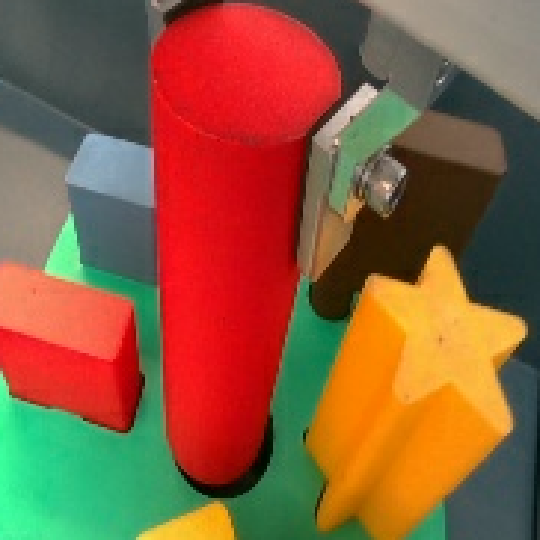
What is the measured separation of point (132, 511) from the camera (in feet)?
0.678

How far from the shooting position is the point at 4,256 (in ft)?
1.045

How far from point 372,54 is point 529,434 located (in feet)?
0.931

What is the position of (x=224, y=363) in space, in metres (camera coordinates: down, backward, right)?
(0.023, -0.150, -0.015)

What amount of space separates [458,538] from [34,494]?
23.3 cm

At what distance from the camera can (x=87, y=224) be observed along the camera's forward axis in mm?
245

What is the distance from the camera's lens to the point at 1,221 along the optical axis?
0.333 m

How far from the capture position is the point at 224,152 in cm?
10.3

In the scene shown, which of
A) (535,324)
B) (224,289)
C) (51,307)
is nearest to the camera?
(224,289)

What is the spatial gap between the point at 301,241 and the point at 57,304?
0.399 feet

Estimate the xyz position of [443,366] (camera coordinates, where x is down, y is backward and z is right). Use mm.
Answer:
(22, -147, 53)

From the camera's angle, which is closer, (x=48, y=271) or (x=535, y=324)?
(x=48, y=271)

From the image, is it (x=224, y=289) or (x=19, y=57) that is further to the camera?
(x=19, y=57)

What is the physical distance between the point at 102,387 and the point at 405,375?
12.8 cm

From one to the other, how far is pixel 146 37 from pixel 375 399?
0.278 meters

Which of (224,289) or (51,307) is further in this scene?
(51,307)

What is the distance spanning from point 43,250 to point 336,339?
21.6 cm

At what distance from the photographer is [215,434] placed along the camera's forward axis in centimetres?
17.7

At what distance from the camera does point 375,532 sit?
214 mm

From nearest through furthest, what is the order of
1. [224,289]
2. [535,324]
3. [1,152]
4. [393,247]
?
[224,289], [393,247], [535,324], [1,152]

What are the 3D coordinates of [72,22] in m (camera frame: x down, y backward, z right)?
(-0.150, -0.360, -0.159)

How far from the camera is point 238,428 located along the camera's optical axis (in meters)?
0.179

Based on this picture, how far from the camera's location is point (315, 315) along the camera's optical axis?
27.5 cm
